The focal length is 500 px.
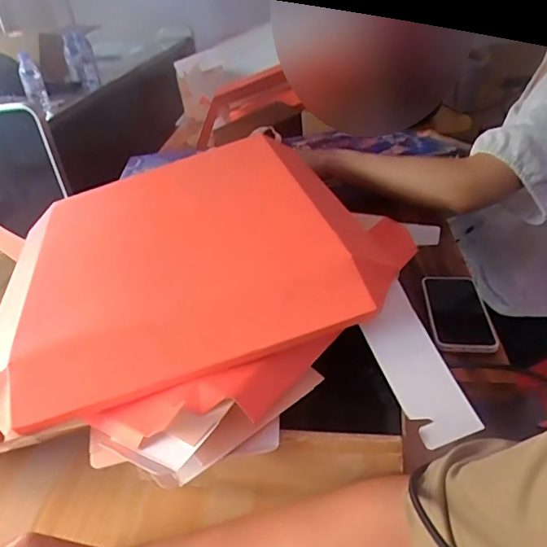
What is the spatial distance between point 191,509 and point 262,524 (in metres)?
0.112

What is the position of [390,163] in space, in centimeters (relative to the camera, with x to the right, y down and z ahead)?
(16.3, -15.3, 69.6)

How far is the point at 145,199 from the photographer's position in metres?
0.712

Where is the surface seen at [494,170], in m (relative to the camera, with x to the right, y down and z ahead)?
(0.324, -0.151, 0.733)

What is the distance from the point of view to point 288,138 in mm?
1178

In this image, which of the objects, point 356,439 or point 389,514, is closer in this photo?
point 389,514

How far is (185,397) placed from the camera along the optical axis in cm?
41.4

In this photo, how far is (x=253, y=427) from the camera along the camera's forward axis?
16.53 inches

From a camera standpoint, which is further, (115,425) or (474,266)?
(474,266)

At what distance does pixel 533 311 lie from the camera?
0.996m

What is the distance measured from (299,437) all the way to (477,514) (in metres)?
0.154

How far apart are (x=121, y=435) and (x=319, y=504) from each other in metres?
0.172

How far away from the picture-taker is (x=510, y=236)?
852 millimetres

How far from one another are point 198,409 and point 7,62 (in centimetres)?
205.0

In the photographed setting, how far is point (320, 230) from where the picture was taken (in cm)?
48.4

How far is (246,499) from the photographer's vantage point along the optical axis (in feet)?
1.561

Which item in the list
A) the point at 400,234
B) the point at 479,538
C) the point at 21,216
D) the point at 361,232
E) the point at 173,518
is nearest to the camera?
the point at 479,538

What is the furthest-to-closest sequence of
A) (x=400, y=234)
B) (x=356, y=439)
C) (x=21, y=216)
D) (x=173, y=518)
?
(x=21, y=216), (x=400, y=234), (x=173, y=518), (x=356, y=439)

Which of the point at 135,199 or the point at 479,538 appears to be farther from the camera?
the point at 135,199

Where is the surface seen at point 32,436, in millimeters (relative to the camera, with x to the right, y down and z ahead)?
(-197, 134, 410)

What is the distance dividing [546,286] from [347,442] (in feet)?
2.394

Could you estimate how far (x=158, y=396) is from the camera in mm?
421

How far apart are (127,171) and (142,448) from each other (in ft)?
2.905
